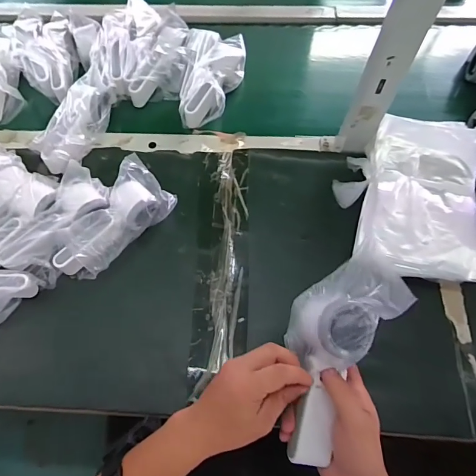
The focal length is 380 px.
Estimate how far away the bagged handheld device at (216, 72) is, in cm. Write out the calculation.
Edges: (209, 30), (195, 128)
Actual size ≈ 17.2 cm
Size in pixels = √((209 - 195)² + (128 - 30)²) = 99 px
Depth = focal length × actual size / size in pixels = 380 × 17.2 / 99 = 66.0 cm
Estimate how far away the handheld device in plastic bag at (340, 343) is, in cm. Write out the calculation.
Edges: (393, 270), (292, 462)
Actual size ≈ 22.0 cm
Size in pixels = √((393 - 292)² + (462 - 270)²) = 217 px
Depth = focal length × actual size / size in pixels = 380 × 22.0 / 217 = 38.5 cm
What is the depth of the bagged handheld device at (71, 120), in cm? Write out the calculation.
Edges: (105, 87), (44, 164)
Actual size ≈ 16.2 cm
Size in pixels = √((105 - 44)² + (164 - 87)²) = 98 px
Depth = focal length × actual size / size in pixels = 380 × 16.2 / 98 = 62.8 cm
